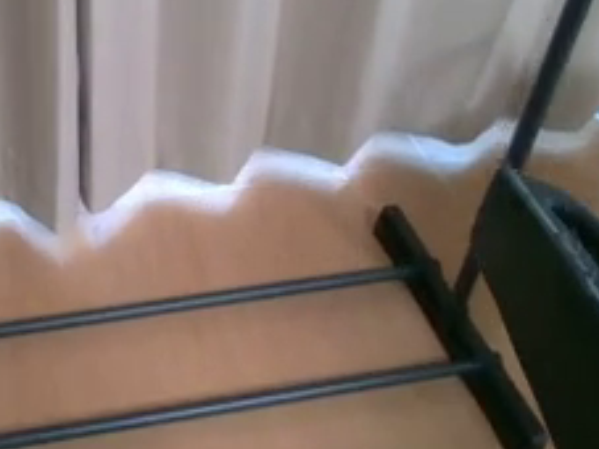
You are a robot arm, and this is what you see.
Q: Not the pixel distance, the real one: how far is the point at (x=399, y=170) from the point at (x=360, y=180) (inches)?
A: approx. 2.8 inches
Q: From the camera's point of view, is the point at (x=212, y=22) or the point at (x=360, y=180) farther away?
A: the point at (x=360, y=180)
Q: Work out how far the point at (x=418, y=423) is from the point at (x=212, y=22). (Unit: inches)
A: approx. 21.5 inches
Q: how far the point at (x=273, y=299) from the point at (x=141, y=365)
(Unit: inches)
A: approx. 8.3 inches
